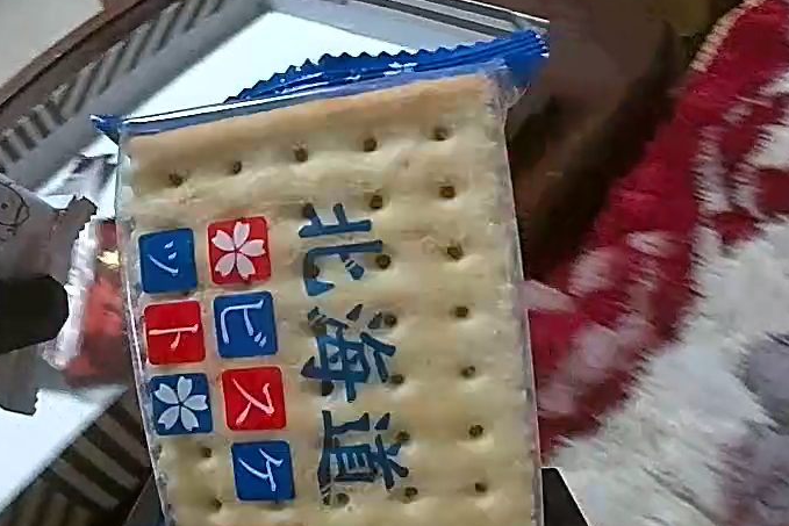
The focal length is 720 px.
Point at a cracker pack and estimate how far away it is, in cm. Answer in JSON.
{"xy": [315, 235], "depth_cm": 9.7}
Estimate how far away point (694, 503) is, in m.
0.180
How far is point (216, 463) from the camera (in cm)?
10.0
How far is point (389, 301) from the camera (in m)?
0.096
